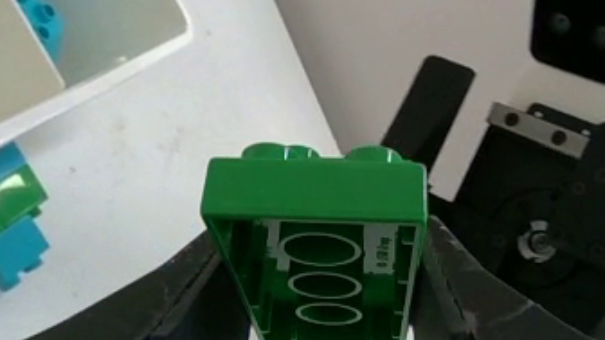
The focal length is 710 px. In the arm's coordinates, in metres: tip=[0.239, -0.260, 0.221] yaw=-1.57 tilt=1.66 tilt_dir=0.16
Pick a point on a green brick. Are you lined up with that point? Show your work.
Green brick: at (316, 249)
Going straight down, the gripper lands: left of the image
Offset right in the image ≈ -0.019 m (as if seen from straight overhead; perspective puts the point's pixel right of the landing spot)
Offset up in the image ≈ -0.024 m
Image right, in the arm's axes = (cos(yaw), sin(yaw)) = (cos(-1.57), sin(-1.57)) = (0.001, -1.000)
Image up, in the arm's axes = (-sin(yaw), cos(yaw)) = (1.000, 0.001)
Move = offset right × image right + offset up × image up = -0.019 × (0.001, -1.000) + (-0.024) × (1.000, 0.001) = (-0.024, 0.019) m
New position = tip + move = (0.239, -0.260) + (-0.024, 0.019) = (0.215, -0.241) m
Length of the move = √((-0.024)² + 0.019²) = 0.031 m
Lined up (within 0.02 m)? 0.031 ≥ 0.02, so no
